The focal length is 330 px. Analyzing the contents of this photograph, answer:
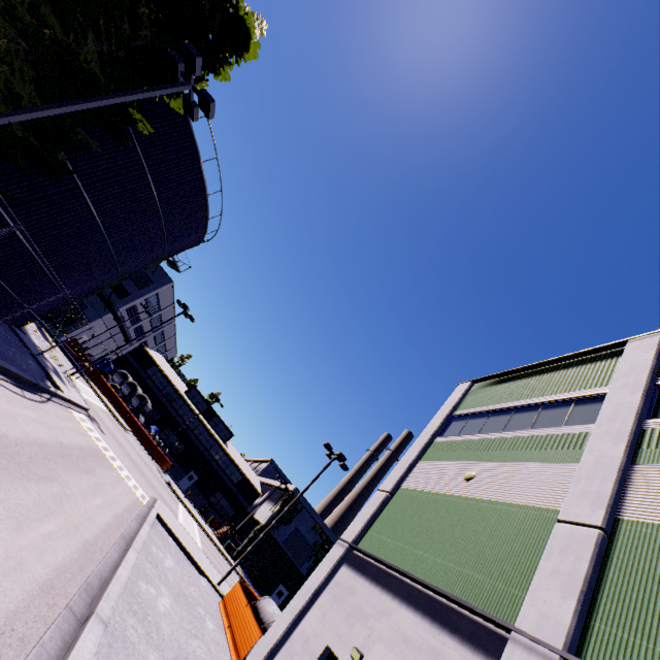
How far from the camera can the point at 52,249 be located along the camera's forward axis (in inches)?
623

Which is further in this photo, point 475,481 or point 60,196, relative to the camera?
point 60,196

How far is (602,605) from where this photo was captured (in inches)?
228

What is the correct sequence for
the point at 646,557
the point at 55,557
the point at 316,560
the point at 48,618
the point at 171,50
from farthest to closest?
the point at 316,560 → the point at 171,50 → the point at 55,557 → the point at 646,557 → the point at 48,618

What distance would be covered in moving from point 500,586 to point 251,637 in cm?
946

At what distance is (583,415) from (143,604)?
14015mm

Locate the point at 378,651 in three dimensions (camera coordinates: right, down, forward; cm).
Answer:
(119, 779, 800)

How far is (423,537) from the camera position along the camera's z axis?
10266 mm

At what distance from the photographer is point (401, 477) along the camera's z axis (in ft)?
45.9

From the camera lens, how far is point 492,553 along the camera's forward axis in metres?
8.16

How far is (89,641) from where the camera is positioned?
4961 millimetres

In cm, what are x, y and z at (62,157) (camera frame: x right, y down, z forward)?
(-1084, -700, 1337)

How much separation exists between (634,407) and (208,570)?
71.2 ft

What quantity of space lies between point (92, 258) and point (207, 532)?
3106 cm

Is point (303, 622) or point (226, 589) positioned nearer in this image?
point (303, 622)

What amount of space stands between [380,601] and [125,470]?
17034 mm

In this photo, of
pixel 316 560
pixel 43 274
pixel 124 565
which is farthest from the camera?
pixel 316 560

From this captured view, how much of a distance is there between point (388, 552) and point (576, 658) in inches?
247

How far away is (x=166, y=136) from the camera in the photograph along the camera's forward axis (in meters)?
16.8

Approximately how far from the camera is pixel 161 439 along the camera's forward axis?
47.9 m

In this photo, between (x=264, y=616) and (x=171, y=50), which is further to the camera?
(x=264, y=616)

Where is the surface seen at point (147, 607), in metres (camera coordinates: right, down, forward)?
(-5.13, 7.83, 9.30)

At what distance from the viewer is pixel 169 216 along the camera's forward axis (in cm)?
1939
